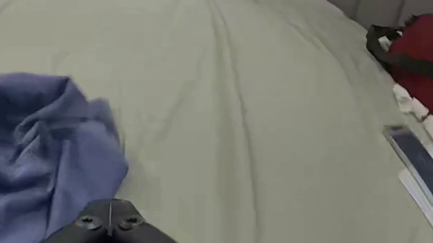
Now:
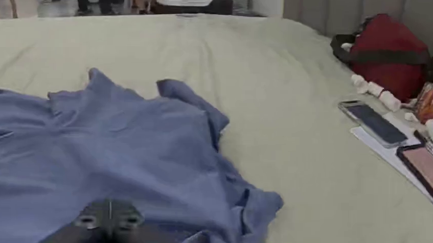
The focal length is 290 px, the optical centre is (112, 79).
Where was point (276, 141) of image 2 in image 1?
[317, 196]
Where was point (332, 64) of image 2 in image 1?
[368, 63]
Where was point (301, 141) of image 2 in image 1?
[346, 196]
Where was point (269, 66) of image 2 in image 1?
[299, 58]
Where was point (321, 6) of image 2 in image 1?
out of view
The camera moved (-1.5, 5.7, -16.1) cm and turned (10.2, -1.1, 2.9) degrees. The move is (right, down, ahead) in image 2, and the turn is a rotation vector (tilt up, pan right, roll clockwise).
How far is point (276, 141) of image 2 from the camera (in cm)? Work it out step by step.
In image 1: (317, 196)
Lens distortion: too large to triangulate
Estimated depth ≈ 35.7 cm
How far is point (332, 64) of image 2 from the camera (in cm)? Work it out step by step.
In image 1: (368, 63)
Lens distortion: too large to triangulate
Estimated depth ≈ 61.0 cm
